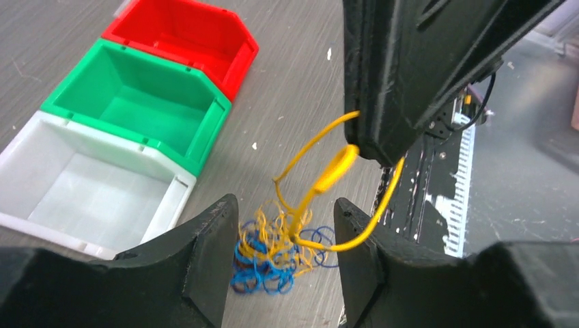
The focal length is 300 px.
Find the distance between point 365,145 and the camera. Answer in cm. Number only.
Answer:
7.8
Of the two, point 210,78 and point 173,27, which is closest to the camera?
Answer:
point 210,78
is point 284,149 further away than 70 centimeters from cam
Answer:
no
